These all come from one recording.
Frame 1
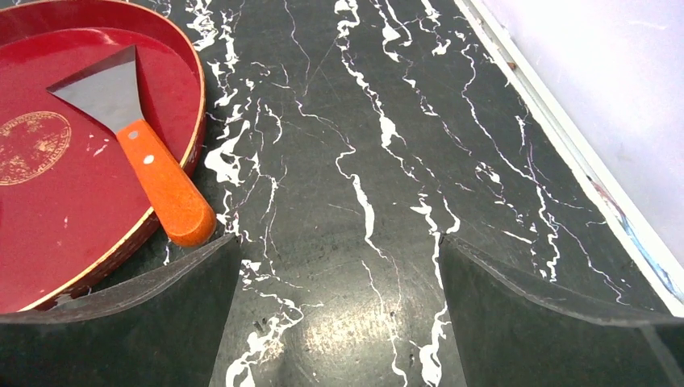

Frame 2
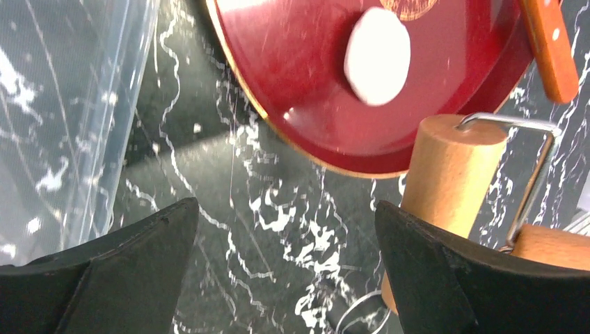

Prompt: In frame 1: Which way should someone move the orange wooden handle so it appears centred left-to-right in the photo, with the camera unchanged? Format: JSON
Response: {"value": "right"}

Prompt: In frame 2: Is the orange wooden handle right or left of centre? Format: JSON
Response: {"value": "right"}

